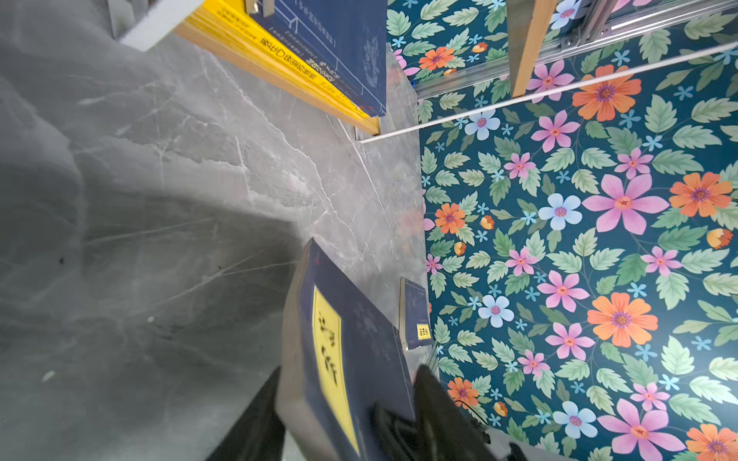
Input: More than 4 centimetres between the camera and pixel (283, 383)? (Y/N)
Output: Y
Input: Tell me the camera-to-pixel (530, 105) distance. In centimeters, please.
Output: 67.8 centimetres
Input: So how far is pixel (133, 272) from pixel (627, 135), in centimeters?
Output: 90.6 centimetres
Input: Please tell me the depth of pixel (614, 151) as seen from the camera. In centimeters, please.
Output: 60.4 centimetres
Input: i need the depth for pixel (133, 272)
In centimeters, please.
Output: 13.7 centimetres
